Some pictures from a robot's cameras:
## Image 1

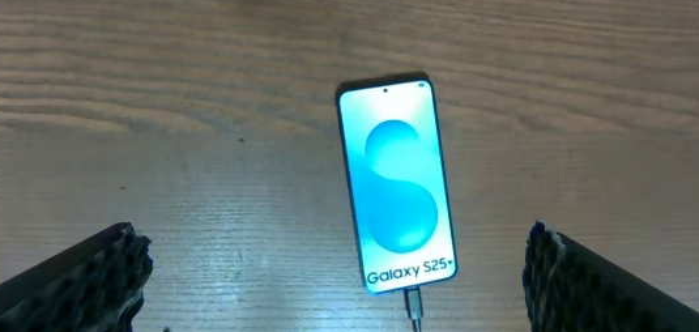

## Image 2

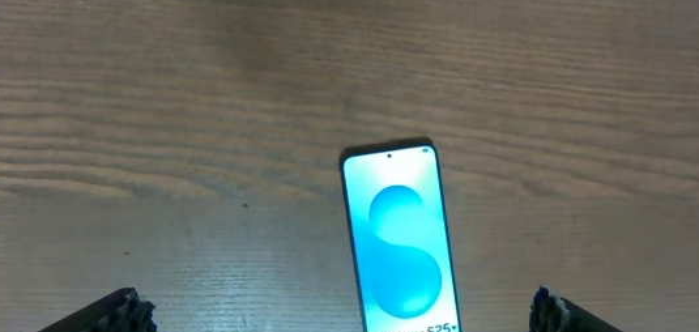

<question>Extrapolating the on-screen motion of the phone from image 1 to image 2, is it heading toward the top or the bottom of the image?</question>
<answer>the bottom</answer>
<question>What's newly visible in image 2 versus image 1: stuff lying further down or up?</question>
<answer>up</answer>
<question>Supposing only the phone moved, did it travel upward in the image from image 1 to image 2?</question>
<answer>no</answer>
